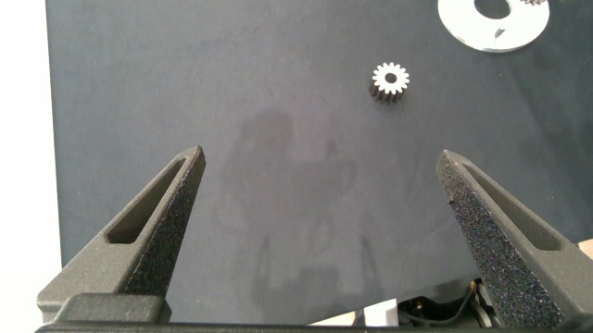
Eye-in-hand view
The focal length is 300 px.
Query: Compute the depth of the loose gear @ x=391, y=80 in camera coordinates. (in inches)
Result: 14.4
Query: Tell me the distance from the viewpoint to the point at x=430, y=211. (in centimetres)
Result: 33.4
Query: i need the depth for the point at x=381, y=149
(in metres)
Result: 0.356
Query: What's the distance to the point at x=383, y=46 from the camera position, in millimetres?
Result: 394
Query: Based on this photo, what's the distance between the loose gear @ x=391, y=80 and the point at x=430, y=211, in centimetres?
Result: 16.2
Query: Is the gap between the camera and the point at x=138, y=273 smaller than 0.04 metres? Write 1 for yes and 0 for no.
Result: 0
